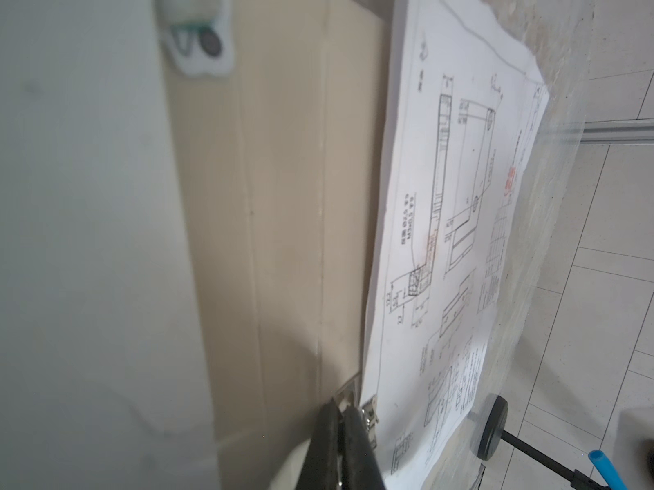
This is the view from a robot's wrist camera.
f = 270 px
Operator: Camera-to-spot at 641,221 range?
(a) 0.119m (b) 0.058m (c) 0.506m (d) 0.246m
Robot: (c) 0.506m
Operator: Give an estimate of the distance between the spot at 525,463 and the spot at 460,444.
(a) 0.744m (b) 0.447m
Robot: (b) 0.447m
Operator: What's the depth of the spot at 574,302 in this frame?
(a) 0.264m (b) 0.060m (c) 0.554m (d) 0.125m
Robot: (c) 0.554m
Operator: At what distance from the camera does the spot at 350,377 appear?
(a) 0.101m (b) 0.153m (c) 0.045m (d) 0.067m
Robot: (a) 0.101m
Operator: Judge whether the spot at 589,180 lies more than 0.4m away from the camera.
(a) Yes (b) No
Robot: (a) Yes
Operator: How far is the spot at 574,302 located from the spot at 641,221?
(a) 0.386m (b) 0.183m (c) 0.086m
Robot: (b) 0.183m
Operator: is the spot at 525,463 behind the spot at 460,444 depth-wise
(a) Yes (b) No
Robot: (a) Yes
